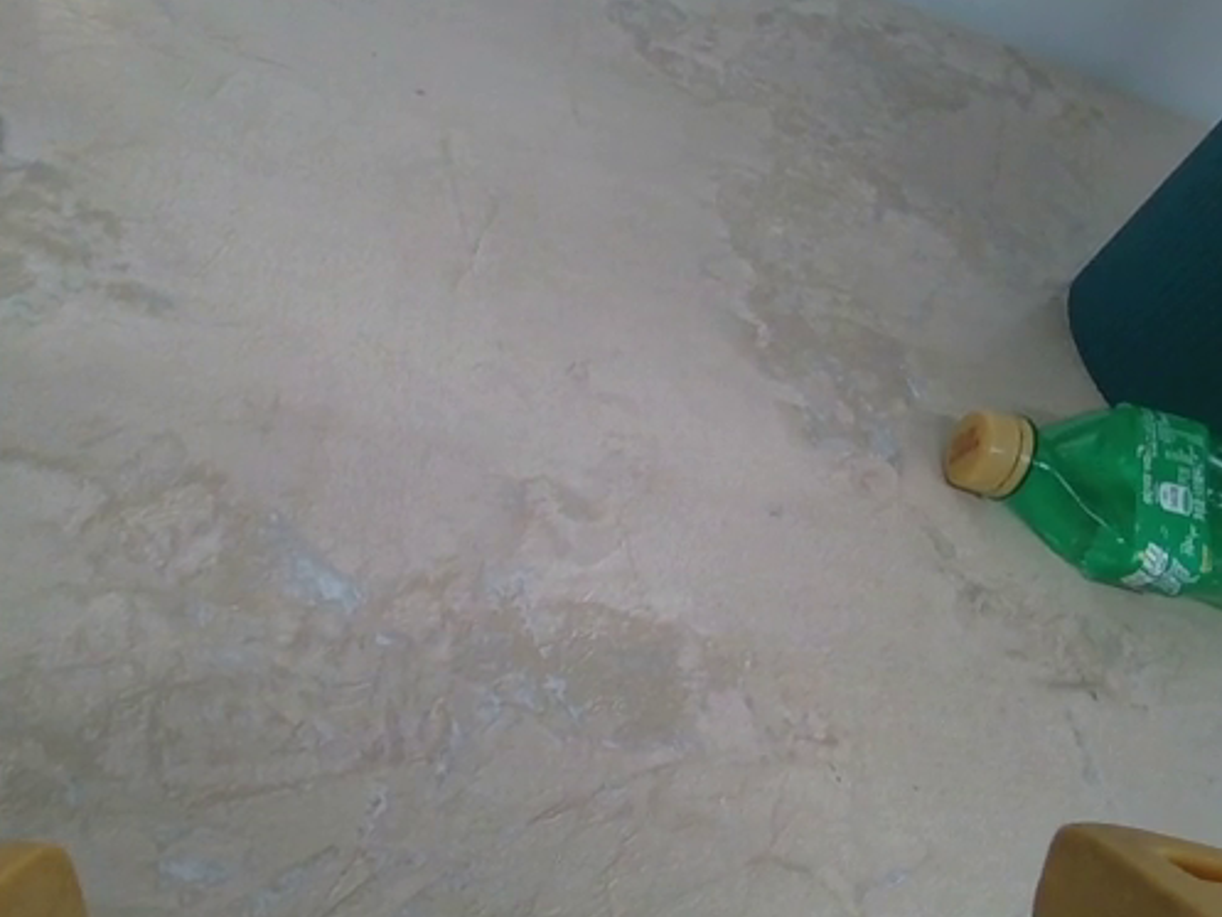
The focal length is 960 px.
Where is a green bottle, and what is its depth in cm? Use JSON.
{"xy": [1134, 495], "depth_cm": 34.7}
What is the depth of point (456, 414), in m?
0.294
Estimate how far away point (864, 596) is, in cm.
31.5
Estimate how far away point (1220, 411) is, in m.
0.396
